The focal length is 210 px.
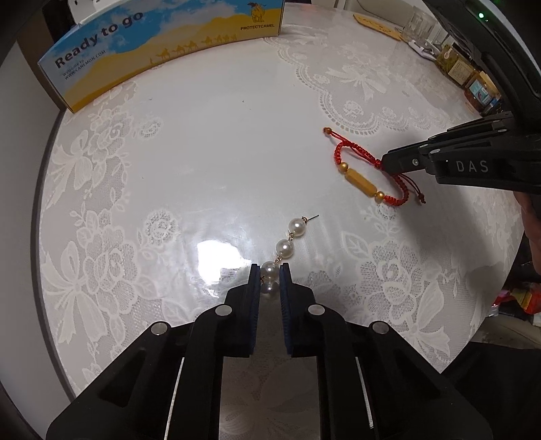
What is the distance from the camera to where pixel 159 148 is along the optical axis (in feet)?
0.503

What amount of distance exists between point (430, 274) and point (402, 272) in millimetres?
37

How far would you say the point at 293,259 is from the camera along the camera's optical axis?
0.135 m

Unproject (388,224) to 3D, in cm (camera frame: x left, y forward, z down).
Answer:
(-9.6, 14.7, 0.2)

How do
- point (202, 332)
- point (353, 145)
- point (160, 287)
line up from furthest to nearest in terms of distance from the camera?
point (353, 145) → point (160, 287) → point (202, 332)

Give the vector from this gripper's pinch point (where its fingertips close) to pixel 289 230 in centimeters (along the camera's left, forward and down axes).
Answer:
(-1.5, 0.9, -2.9)

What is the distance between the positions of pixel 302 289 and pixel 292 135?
0.411 ft

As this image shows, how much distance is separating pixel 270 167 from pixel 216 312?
11.2 centimetres

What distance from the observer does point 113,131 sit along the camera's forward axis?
0.517ft

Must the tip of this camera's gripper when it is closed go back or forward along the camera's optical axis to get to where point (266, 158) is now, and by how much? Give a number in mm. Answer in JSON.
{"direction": "forward", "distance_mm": 25}

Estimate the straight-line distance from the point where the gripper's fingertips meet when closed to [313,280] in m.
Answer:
0.030

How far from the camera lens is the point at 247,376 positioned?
0.109 metres

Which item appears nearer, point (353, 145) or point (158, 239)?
point (158, 239)

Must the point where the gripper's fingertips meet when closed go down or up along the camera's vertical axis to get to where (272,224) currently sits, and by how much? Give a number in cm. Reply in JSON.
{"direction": "up", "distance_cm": 3.3}

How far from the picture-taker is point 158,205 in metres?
0.139

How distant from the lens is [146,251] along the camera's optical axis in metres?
0.128

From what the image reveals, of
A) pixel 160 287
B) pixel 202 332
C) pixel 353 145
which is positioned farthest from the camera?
pixel 353 145

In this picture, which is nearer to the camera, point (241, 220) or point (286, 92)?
point (241, 220)

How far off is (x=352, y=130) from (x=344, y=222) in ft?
0.310

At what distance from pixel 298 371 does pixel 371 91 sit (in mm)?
298

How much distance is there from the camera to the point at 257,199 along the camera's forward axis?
0.475 feet

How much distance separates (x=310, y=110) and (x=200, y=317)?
0.622 feet

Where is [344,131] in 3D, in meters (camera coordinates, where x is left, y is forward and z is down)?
(-0.070, 0.171, -0.084)

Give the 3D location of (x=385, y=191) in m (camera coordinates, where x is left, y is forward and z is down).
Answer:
(-0.100, 0.156, -0.027)

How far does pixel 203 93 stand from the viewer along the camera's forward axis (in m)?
0.176

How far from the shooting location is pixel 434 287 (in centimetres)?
13.4

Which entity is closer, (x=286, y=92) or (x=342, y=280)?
(x=342, y=280)
